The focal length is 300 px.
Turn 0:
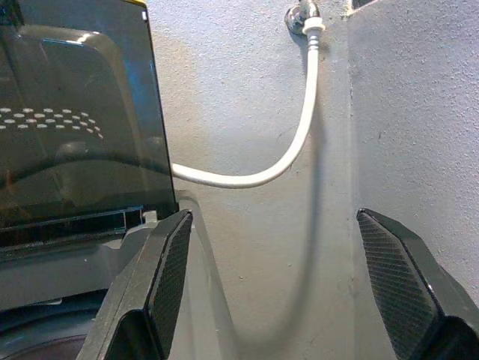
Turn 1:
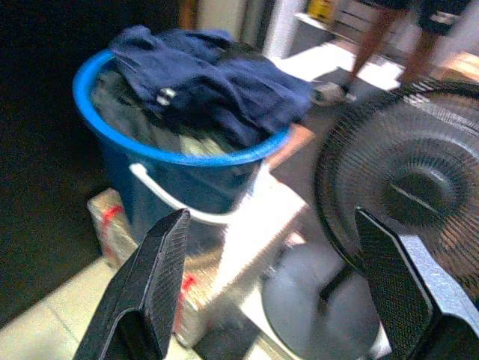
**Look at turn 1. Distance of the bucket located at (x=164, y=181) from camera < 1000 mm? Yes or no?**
Yes.

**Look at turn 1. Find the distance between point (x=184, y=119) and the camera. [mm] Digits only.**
446

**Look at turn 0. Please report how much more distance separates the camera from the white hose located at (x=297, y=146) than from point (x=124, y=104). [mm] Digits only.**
90

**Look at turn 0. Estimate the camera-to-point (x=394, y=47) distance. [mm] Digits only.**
500

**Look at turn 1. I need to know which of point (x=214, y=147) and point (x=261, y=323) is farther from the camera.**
point (x=261, y=323)

